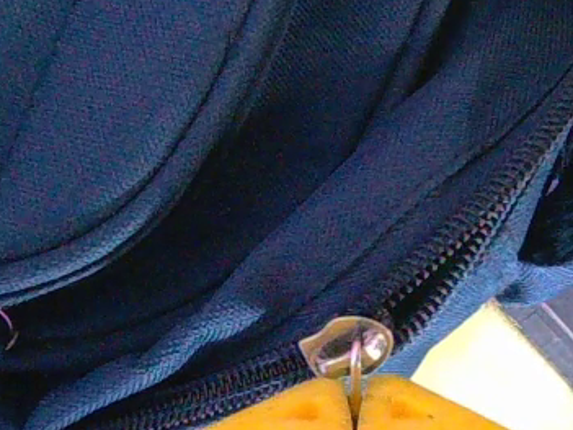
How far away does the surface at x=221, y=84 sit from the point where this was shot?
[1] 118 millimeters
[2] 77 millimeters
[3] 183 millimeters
[1] 118 millimeters
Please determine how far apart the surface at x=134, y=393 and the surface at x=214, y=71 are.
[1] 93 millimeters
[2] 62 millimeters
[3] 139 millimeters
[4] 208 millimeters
[2] 62 millimeters
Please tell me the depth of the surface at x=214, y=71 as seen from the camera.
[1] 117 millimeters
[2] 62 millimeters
[1] 117 millimeters
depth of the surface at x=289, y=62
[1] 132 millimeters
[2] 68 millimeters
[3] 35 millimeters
[1] 132 millimeters
